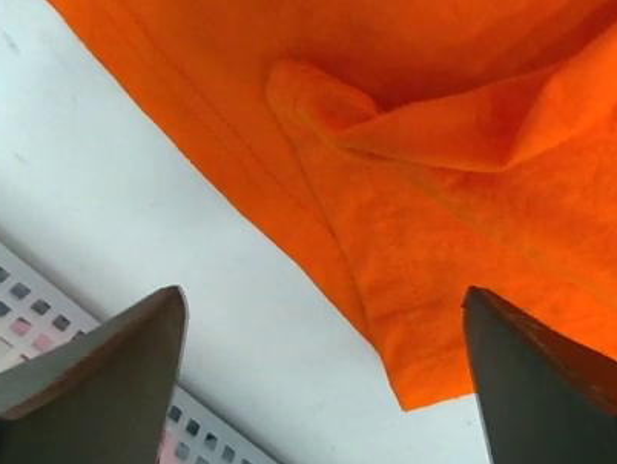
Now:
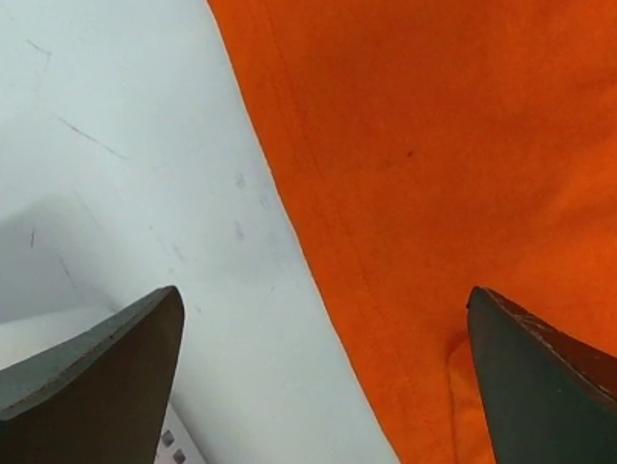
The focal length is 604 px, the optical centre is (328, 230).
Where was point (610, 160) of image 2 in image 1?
out of view
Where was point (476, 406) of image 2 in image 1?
[318, 142]
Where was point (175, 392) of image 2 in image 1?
[43, 262]
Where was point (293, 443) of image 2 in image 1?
[172, 268]
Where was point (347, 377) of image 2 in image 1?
[187, 168]
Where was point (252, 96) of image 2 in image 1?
out of view
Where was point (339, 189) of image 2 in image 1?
out of view
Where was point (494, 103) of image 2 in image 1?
out of view
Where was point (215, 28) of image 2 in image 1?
out of view
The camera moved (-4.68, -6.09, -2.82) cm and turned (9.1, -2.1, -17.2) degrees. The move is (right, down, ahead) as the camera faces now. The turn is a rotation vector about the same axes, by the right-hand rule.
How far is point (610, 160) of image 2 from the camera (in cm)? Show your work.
Match in image 1: out of view, so can't triangulate
Depth by eye ≈ 17.8 cm
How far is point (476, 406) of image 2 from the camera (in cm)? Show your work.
Match in image 1: (318, 142)
Lens distortion: small
Without the rotation = (318, 142) rotated by (-9.1, 2.1, 17.2) degrees = (352, 241)
Parallax in y = 241 − 406 = -165 px
Pixels from centre = 241 − 230 = 11 px
Depth = (focal length × move down − pixels from centre × move ahead) ÷ parallax = (604 × (-6.09) − 11 × (-2.82)) ÷ (-165) = (-3678.36 − (-31.02)) ÷ (-165) = -3647.34 ÷ (-165) = 22.1 cm
